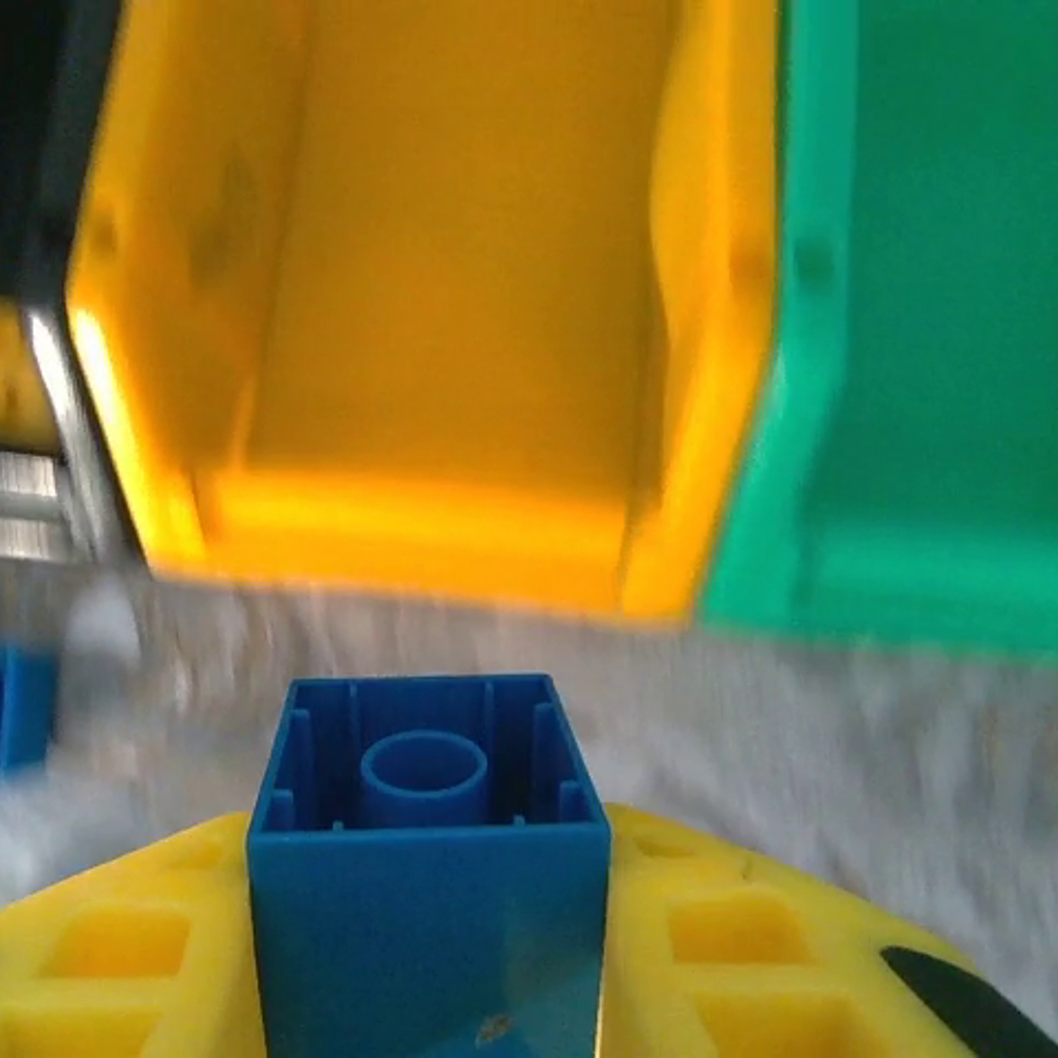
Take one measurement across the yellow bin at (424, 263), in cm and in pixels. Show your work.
True size ≈ 12.0 cm
Edges: (69, 301), (770, 309)
Size in pixels = √((770 − 69)² + (309 − 301)²) = 701 px
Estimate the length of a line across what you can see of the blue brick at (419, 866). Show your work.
True size ≈ 3.1 cm
Edges: (250, 866), (607, 866)
Size in pixels = 607 − 250 = 357 px
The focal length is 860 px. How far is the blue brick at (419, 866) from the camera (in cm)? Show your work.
Depth = focal length × true size ÷ size in pixels = 860 × 3.1 ÷ 357 = 7.5 cm
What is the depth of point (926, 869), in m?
0.196
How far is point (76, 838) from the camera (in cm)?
22.1
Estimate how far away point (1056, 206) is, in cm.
21.2
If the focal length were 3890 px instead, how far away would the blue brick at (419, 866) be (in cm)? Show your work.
Depth = focal length × true size ÷ size in pixels = 3890 × 3.1 ÷ 357 = 33.8 cm
